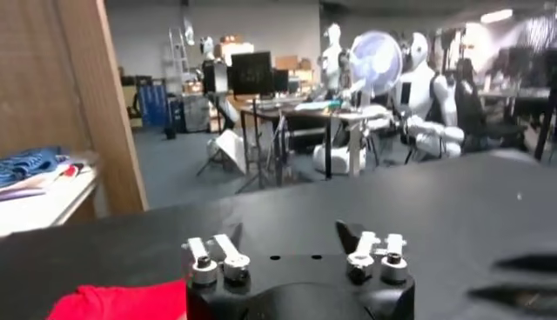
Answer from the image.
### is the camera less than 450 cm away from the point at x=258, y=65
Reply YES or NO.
YES.

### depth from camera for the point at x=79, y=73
About 1.100 m.

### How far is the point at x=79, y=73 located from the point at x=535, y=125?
About 3.922 m.

